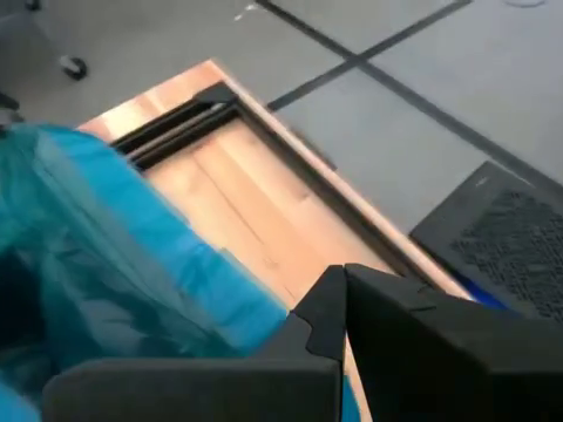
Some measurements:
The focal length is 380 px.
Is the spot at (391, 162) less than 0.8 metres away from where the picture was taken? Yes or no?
No.

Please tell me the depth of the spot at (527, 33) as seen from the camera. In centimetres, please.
About 185.3 centimetres from the camera.

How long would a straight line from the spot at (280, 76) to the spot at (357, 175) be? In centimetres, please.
77.1 centimetres or so.

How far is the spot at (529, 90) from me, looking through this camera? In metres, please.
The camera is 1.626 metres from the spot at (529, 90).

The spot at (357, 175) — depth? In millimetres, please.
Maybe 1512 millimetres.

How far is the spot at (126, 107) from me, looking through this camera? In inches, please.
The camera is 27.4 inches from the spot at (126, 107).

